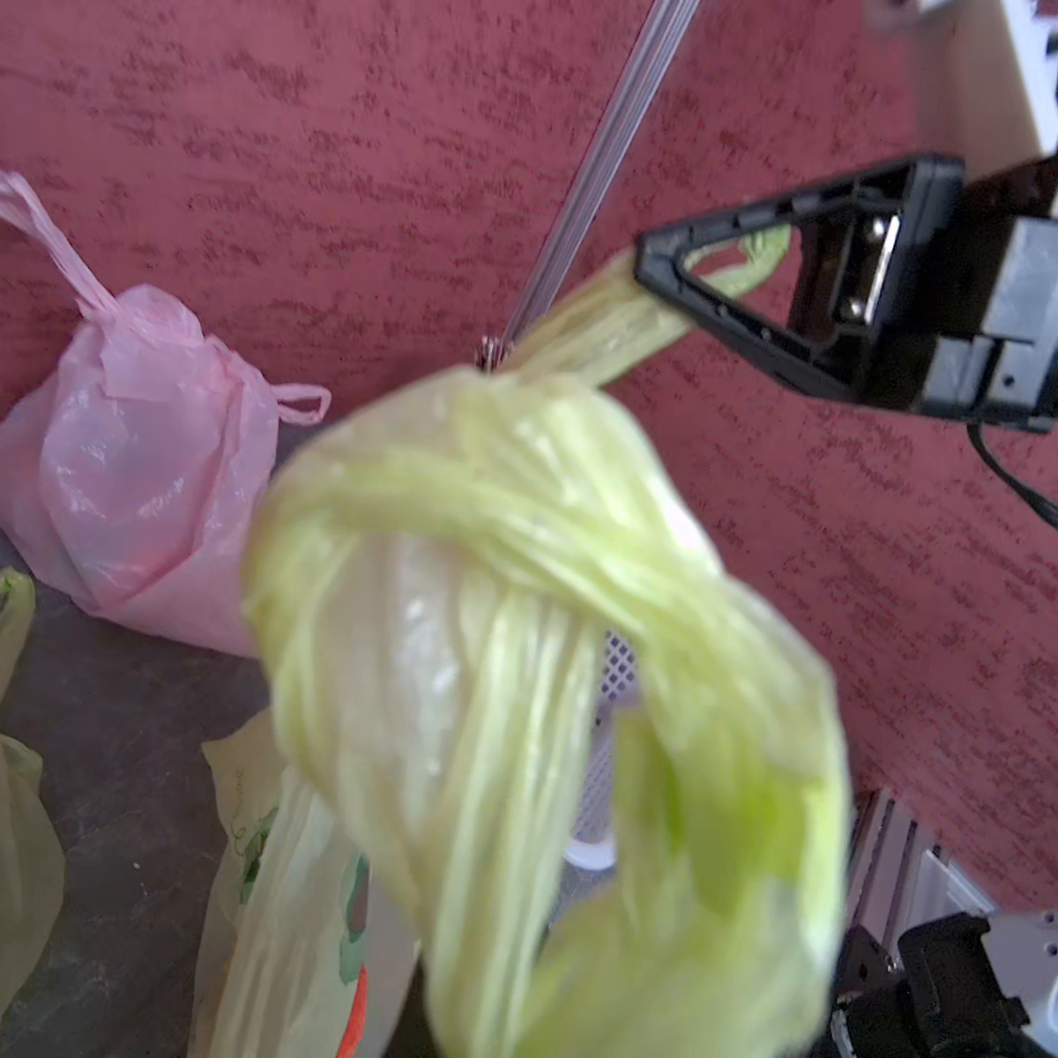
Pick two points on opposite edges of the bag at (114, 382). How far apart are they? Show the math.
Physical size ≈ 19.9 cm
Endpoints: (8, 535), (174, 298)
Size in pixels = √((174 - 8)² + (535 - 298)²) = 289 px
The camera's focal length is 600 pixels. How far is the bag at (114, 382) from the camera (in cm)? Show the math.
Distance from the camera = focal length · physical size / size in pixels = 600 · 19.9 / 289 = 41.3 cm
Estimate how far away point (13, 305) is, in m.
0.454
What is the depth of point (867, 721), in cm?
71.2
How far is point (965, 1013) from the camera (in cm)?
36.9
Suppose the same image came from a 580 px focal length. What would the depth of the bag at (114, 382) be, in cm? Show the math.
Distance from the camera = focal length · physical size / size in pixels = 580 · 19.9 / 289 = 39.9 cm
